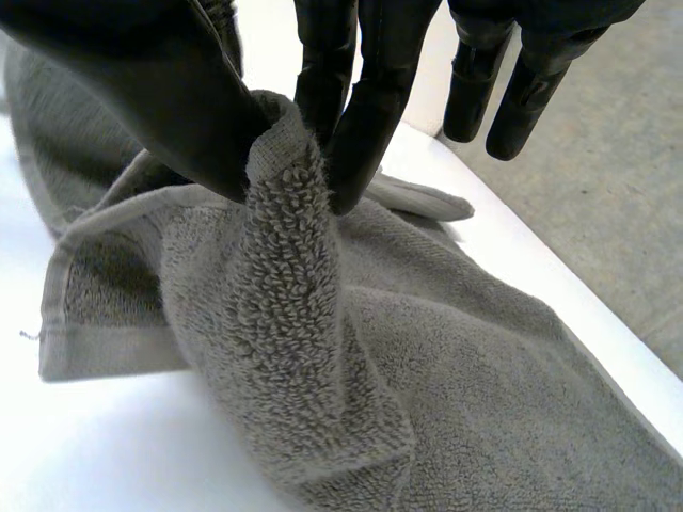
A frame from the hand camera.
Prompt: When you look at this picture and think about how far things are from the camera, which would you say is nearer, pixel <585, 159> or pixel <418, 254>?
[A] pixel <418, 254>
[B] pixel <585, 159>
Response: [A] pixel <418, 254>

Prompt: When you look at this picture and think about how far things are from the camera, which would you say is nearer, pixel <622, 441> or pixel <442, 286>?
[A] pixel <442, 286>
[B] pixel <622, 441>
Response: [B] pixel <622, 441>

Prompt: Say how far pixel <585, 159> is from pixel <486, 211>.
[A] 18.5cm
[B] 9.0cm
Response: [A] 18.5cm

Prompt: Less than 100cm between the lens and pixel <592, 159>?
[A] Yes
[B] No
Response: [A] Yes

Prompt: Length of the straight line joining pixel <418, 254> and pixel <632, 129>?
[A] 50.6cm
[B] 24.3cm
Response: [A] 50.6cm

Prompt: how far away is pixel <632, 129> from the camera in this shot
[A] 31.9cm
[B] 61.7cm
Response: [B] 61.7cm

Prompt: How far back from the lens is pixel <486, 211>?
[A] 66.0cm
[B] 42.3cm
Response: [A] 66.0cm

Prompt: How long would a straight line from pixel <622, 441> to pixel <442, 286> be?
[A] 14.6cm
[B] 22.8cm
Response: [A] 14.6cm

